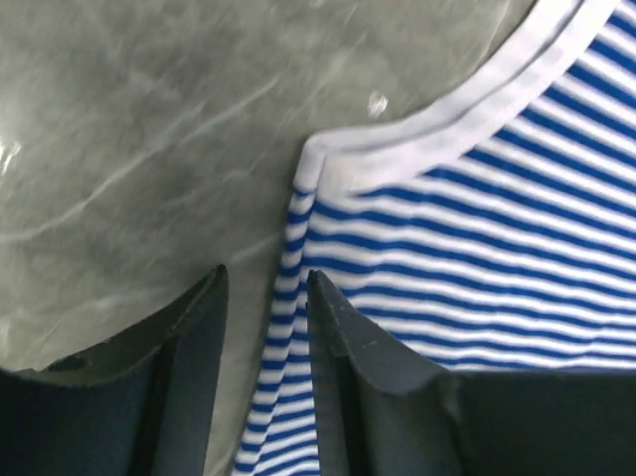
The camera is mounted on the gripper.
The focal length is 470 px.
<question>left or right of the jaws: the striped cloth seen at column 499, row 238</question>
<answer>right</answer>
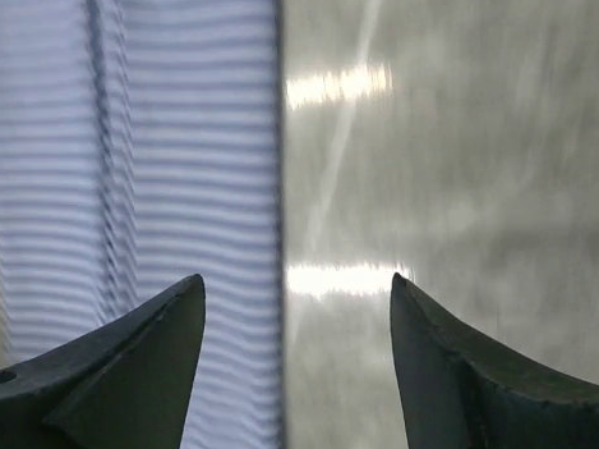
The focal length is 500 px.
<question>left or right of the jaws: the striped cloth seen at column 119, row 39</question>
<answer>left</answer>
